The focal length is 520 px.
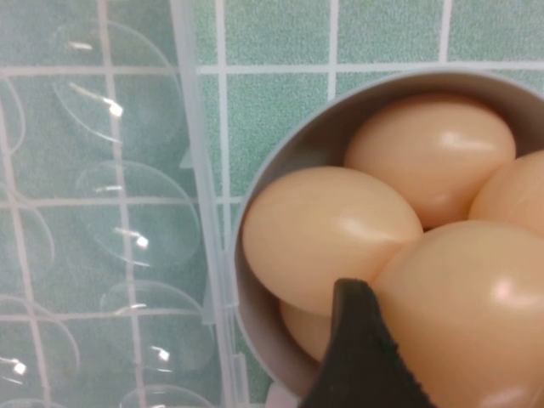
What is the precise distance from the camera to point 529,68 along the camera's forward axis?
0.181 meters

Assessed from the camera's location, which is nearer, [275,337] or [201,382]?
[275,337]

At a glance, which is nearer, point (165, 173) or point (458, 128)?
point (458, 128)

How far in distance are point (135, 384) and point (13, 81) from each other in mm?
127

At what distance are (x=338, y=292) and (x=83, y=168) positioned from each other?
120 mm

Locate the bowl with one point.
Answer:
(280, 170)

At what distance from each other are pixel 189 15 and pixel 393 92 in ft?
0.235

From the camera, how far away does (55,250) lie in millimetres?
198

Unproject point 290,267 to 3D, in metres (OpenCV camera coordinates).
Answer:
(0.005, 0.016, 0.144)

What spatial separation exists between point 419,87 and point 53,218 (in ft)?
0.450

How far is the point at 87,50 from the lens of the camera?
0.175m

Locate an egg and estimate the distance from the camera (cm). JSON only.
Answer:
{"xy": [463, 315], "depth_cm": 10.7}

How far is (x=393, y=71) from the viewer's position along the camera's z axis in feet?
0.589

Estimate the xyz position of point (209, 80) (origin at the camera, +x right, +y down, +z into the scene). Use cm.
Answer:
(-2.2, -4.4, 17.9)

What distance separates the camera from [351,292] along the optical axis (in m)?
0.106

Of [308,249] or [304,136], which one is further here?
[304,136]

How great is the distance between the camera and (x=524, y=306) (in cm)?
10.6

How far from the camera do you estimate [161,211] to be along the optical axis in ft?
0.633

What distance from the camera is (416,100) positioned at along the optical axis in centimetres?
16.2
